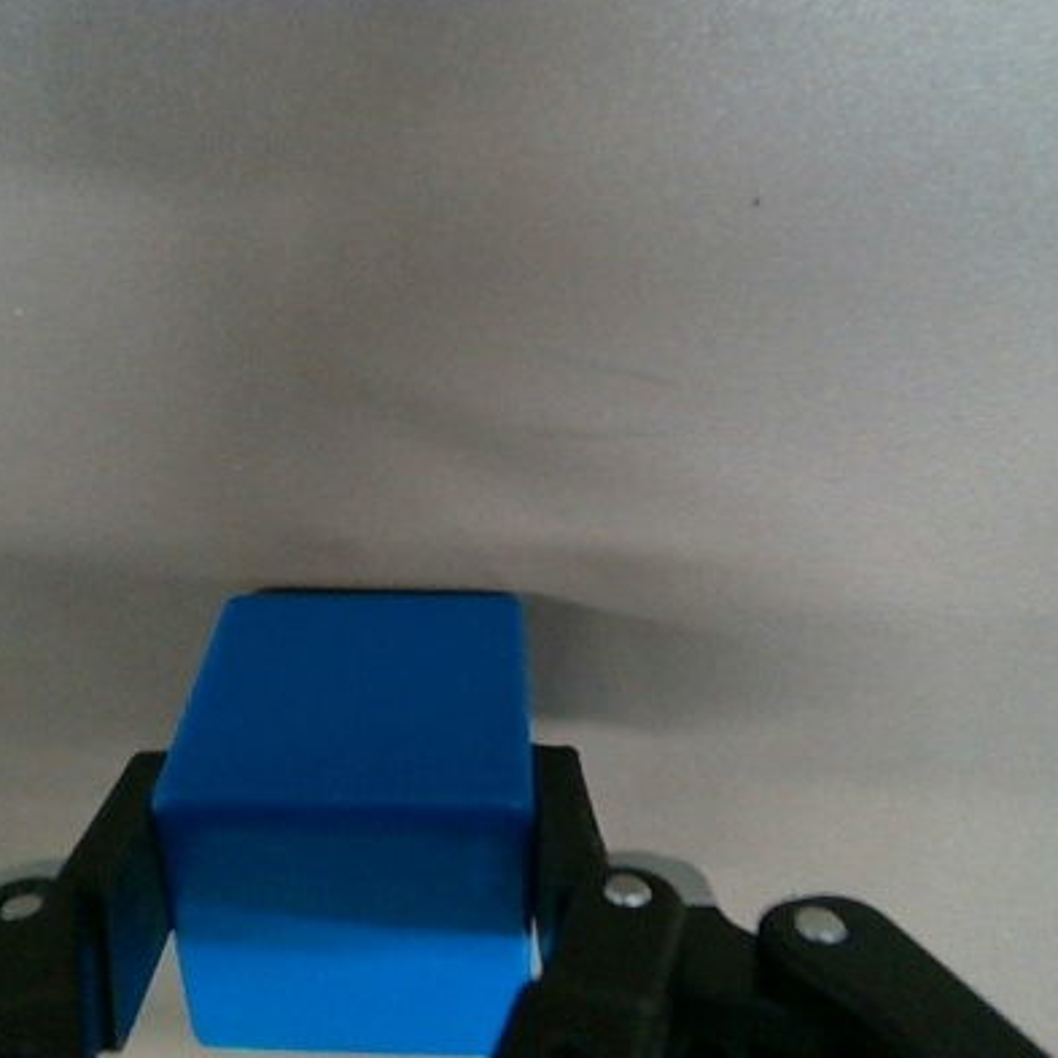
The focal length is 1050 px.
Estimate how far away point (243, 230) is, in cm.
15.3
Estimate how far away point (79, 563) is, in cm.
17.9
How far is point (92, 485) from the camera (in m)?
0.173
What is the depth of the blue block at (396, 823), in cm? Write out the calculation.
Physical size ≈ 4.7 cm
Opposite edges: (157, 823), (531, 823)
Size in pixels = 531 - 157 = 374 px
Depth = focal length · physical size / size in pixels = 1050 · 4.7 / 374 = 13.2 cm
